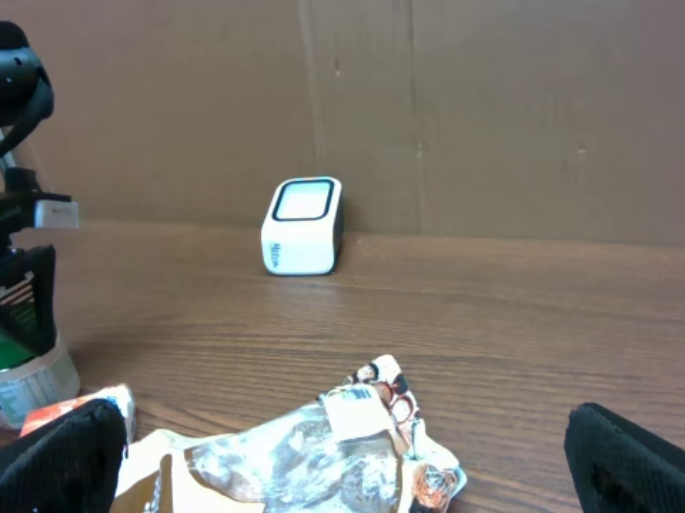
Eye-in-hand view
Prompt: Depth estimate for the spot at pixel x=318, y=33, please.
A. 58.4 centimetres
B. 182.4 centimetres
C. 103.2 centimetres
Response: A

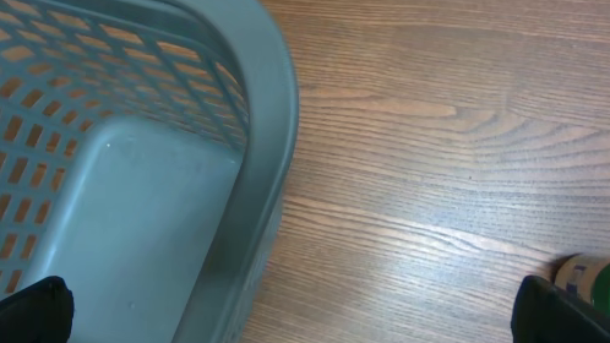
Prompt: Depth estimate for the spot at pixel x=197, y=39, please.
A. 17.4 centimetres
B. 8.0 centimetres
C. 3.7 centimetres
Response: A

